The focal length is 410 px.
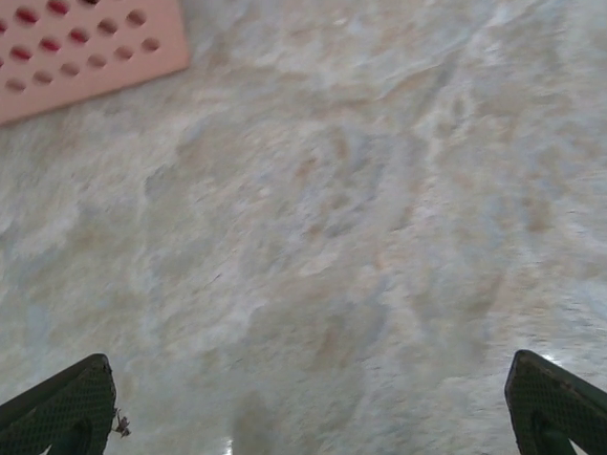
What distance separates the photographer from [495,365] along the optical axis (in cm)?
13.8

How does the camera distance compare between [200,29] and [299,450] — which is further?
[200,29]

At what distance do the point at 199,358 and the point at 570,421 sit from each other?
4.76 inches

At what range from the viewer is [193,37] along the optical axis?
0.829ft

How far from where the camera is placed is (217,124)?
0.699 ft

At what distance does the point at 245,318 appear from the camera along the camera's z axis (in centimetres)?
16.0

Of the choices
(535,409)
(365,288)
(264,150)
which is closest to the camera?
(535,409)

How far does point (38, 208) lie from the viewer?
0.20 metres

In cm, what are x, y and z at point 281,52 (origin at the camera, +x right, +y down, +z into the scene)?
(-1.2, -9.9, 23.4)

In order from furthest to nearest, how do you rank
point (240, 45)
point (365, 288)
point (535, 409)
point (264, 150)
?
point (240, 45) > point (264, 150) > point (365, 288) > point (535, 409)

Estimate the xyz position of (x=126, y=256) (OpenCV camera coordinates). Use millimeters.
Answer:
(-78, 13, 181)

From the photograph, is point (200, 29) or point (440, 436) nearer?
point (440, 436)

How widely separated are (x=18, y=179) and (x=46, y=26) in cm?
7.8

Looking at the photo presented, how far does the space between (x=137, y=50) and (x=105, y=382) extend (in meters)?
0.19

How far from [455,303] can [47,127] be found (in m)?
0.23

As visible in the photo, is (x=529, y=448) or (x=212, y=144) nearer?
(x=529, y=448)

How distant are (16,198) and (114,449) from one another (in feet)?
0.46

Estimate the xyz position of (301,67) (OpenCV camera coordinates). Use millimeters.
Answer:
(-1, -87, 225)

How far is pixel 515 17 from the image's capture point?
0.22 metres

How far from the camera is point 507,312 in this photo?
14.6 cm

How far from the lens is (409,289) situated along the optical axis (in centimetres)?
15.6

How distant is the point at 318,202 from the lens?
18.1cm

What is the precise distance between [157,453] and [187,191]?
0.11 m
